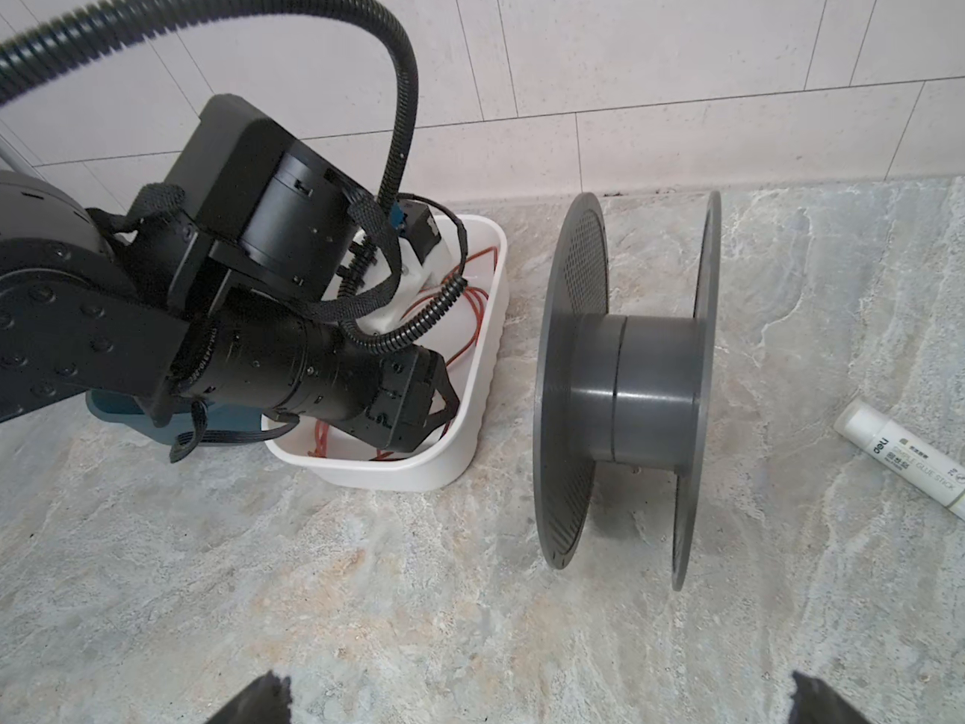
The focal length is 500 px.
Query: Relative to the empty dark grey spool seen at [651, 388], does the gripper go away from or toward it when sliding slightly left in the camera's view?
Result: away from
Query: If a robot told to pick up whichever of the white glue stick seen at [918, 468] or the empty dark grey spool seen at [651, 388] is on the left grabbed the wrong one, which did it grab?
Result: the white glue stick
Query: I want a half-size crop that includes the white glue stick seen at [918, 468]. Which half do I discard, left or right?
Result: left
